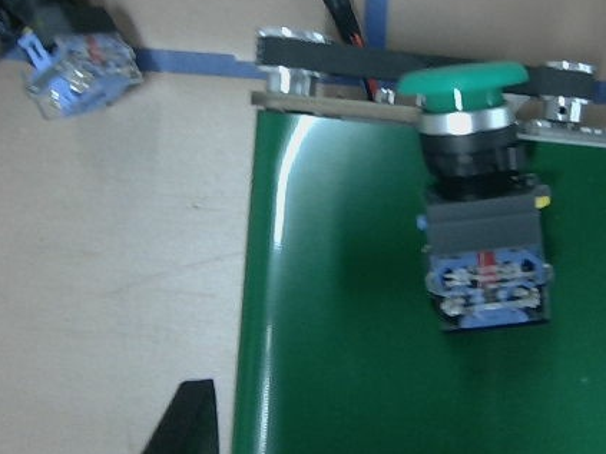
Operator: What's the fingertip-to-target distance if the target is the green-capped button at column 462, row 86, in centimeters? Roughly is fine. Say it as you would aloud.
Robot: nine centimetres
